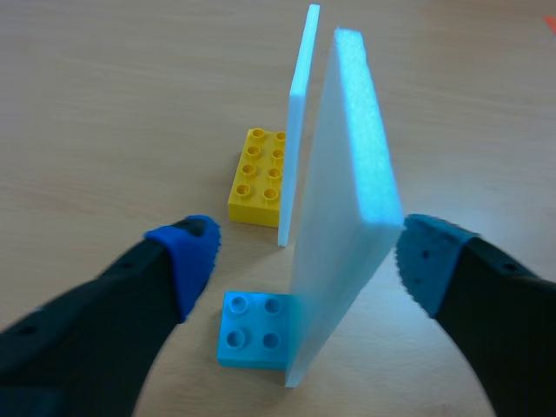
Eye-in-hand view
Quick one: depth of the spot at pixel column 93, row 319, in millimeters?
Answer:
70
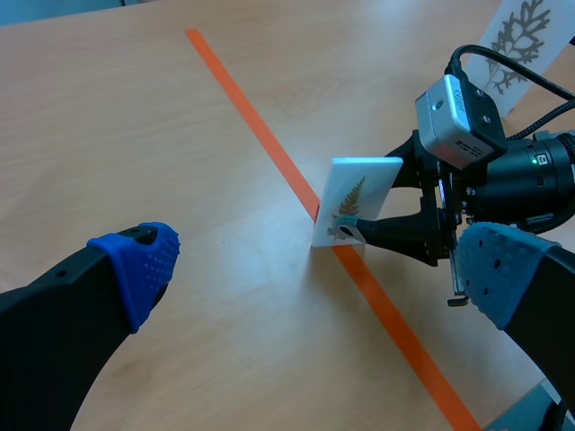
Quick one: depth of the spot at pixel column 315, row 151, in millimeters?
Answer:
416
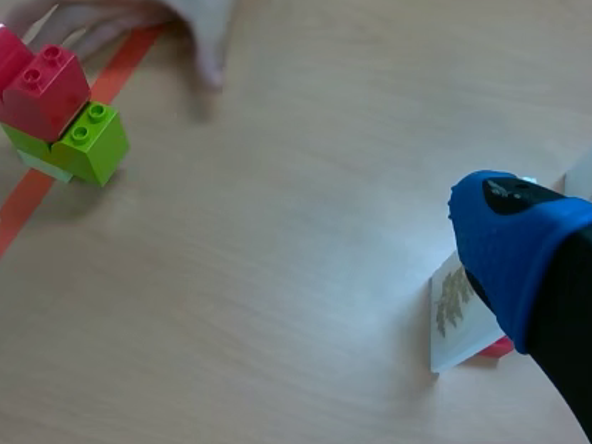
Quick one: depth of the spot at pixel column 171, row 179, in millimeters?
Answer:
349
